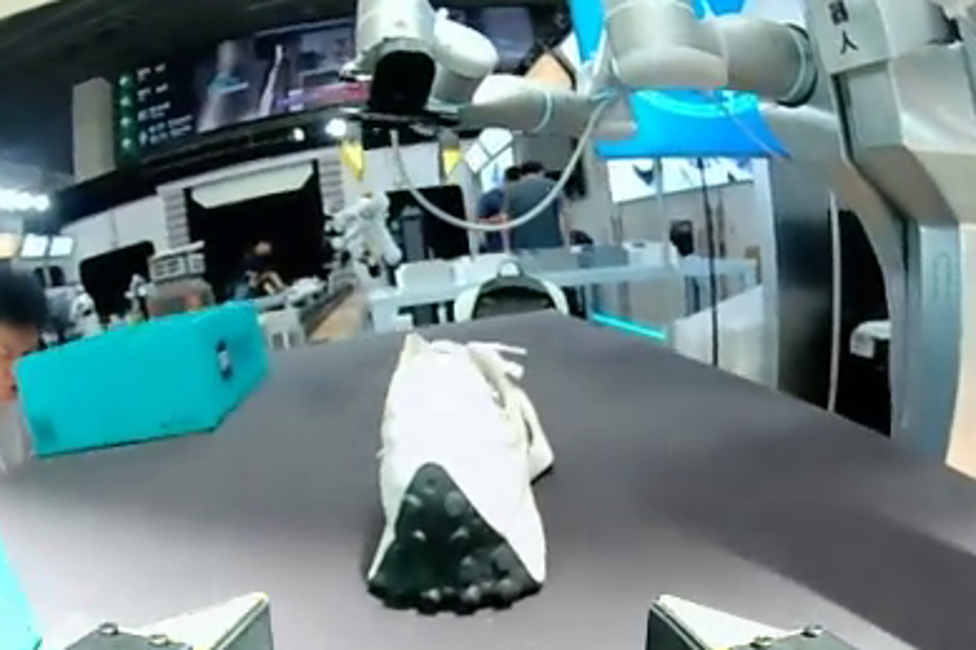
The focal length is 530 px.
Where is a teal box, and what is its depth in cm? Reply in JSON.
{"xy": [164, 377], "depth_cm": 58.1}
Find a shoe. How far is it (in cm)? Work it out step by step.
Position in the image: (465, 447)
Endpoints: (381, 469), (531, 482)
Size in the image = √((531 - 381)² + (482 - 469)²) = 151 px
Real size ≈ 7.6 cm
Depth = focal length · real size / size in the image = 530 · 7.6 / 151 = 26.7 cm
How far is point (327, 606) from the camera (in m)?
0.26
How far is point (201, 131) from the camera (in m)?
4.83
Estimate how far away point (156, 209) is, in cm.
496.4
